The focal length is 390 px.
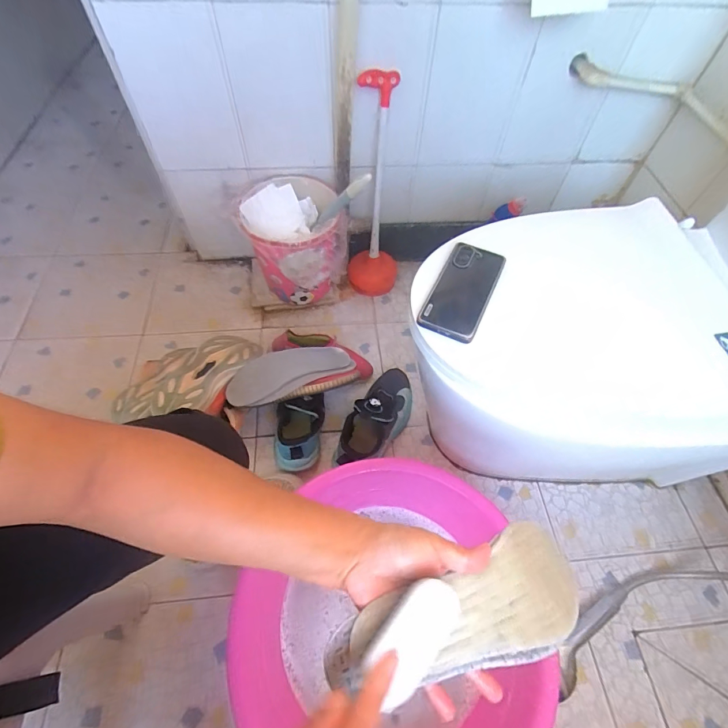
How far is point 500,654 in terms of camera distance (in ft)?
0.972

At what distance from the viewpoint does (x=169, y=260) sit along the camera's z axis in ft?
3.751

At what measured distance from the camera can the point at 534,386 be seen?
578 mm

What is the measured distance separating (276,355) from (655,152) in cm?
104.0

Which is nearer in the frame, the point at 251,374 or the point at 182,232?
the point at 251,374

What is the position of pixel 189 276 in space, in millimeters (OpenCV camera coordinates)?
(-501, -251, 1109)

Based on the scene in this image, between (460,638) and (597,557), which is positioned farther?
(597,557)

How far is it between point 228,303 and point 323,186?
0.401 metres

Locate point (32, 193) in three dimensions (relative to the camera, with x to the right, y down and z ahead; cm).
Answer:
(-113.7, -58.5, 132.6)

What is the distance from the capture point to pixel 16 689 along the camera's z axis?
41.2 cm

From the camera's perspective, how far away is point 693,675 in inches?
26.47

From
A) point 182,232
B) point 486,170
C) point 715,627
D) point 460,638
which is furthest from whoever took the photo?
point 182,232

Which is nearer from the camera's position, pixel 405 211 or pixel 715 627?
pixel 715 627

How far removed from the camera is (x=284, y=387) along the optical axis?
777mm

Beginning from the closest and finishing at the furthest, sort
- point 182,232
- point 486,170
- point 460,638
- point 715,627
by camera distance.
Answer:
point 460,638 → point 715,627 → point 486,170 → point 182,232

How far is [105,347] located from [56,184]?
2.771 feet

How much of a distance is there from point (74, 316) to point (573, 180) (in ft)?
4.530

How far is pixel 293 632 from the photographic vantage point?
0.639 m

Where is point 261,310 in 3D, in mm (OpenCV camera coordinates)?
(-277, -144, 1045)

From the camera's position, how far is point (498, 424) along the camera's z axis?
54.8 cm

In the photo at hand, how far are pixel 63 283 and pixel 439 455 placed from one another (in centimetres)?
114.1

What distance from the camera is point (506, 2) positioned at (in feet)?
2.220

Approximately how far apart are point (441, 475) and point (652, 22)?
936 millimetres
